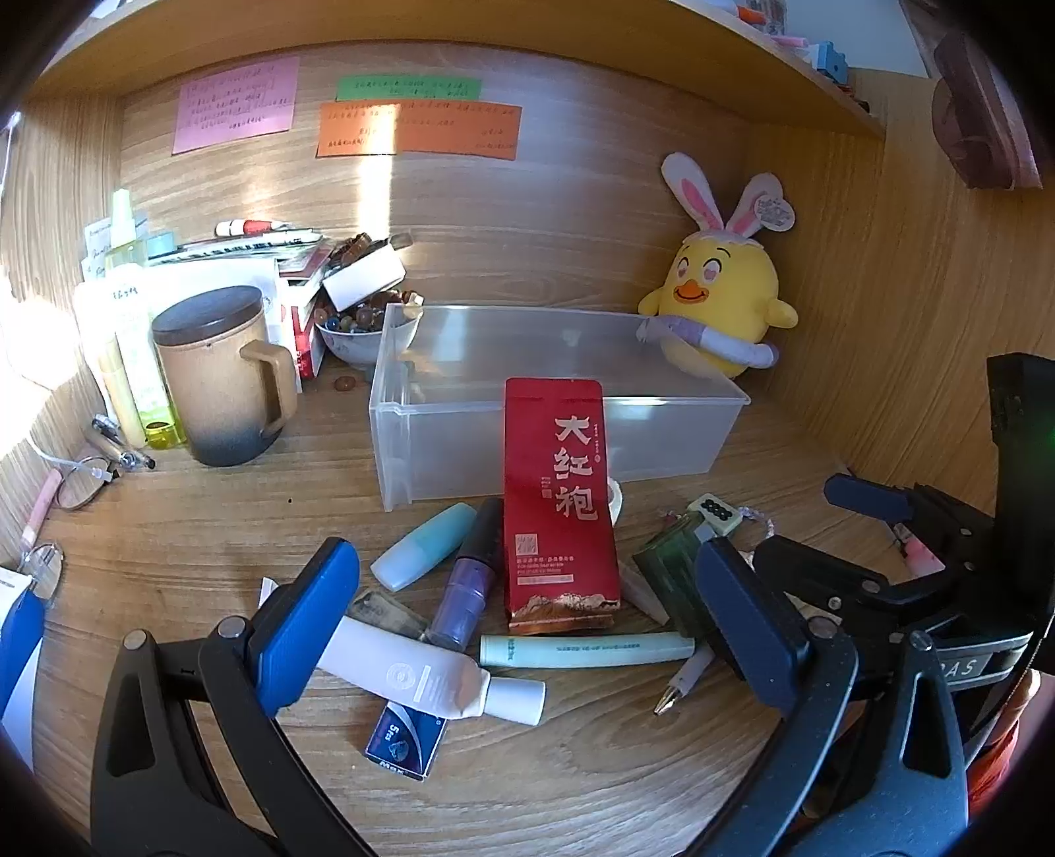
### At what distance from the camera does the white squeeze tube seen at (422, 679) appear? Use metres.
approx. 0.143 metres

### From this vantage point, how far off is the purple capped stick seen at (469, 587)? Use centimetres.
approx. 18.2 centimetres

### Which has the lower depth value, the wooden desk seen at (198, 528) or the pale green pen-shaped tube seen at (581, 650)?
the pale green pen-shaped tube

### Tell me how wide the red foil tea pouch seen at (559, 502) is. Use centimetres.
approx. 5.1 centimetres

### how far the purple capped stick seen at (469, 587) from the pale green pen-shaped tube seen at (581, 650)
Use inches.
approx. 2.4 inches

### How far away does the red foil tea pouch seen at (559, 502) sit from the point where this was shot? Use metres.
approx. 0.191 metres

